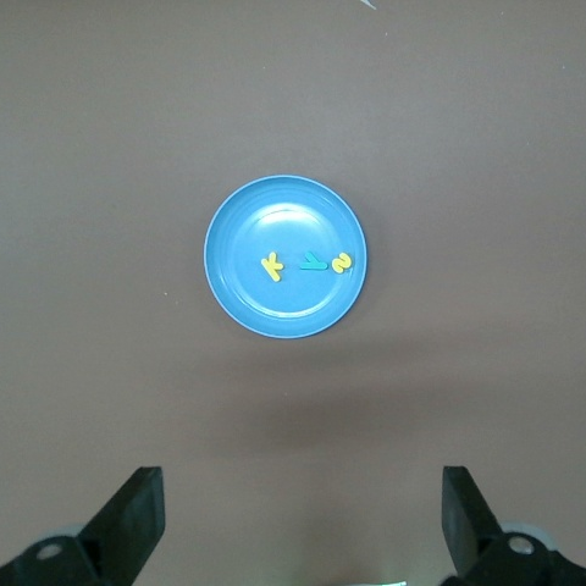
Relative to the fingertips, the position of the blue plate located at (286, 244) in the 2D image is higher.
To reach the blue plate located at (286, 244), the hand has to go left.
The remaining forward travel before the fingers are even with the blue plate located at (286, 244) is 43.3 cm.
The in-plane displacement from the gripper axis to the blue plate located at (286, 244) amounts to 5.0 cm to the left and 9.1 cm up.
